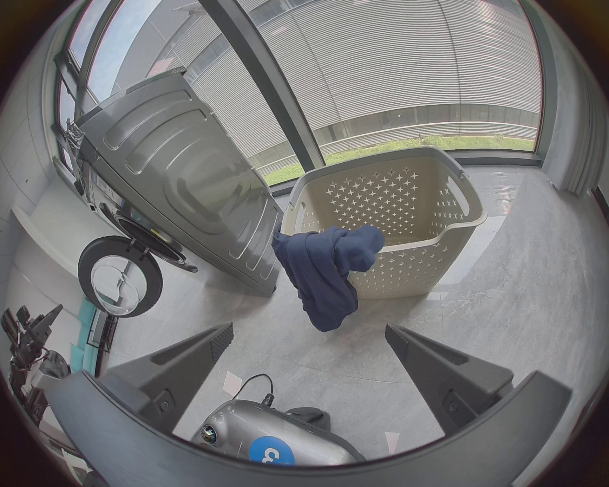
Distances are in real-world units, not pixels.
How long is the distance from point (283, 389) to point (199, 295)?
0.766 meters

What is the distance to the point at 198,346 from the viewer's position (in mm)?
63

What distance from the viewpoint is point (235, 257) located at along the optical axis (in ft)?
1.649

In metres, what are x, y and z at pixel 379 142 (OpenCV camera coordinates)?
(0.395, -0.535, 0.747)

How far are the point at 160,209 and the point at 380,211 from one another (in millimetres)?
604

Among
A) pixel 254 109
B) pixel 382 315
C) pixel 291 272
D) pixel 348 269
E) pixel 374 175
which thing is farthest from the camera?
pixel 254 109

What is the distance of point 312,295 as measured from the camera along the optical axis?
0.320 meters

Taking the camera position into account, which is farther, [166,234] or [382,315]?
[382,315]

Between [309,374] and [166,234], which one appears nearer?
[166,234]

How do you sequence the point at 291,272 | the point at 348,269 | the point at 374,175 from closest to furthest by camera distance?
1. the point at 348,269
2. the point at 291,272
3. the point at 374,175

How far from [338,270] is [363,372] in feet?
1.220

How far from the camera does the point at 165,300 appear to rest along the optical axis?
1066mm

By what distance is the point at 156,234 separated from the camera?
342mm

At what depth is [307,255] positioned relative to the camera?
0.264m

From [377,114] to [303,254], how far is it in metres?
0.813

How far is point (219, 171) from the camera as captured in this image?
17.75 inches

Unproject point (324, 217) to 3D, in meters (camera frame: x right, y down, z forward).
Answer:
(0.062, -0.080, 0.520)

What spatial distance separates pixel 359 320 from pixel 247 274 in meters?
0.400

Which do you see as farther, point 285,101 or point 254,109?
point 254,109

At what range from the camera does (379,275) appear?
1.127 ft

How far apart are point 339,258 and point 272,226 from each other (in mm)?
479

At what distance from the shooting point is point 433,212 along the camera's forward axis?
386 mm

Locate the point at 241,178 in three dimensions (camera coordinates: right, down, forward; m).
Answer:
(-0.220, -0.224, 0.532)
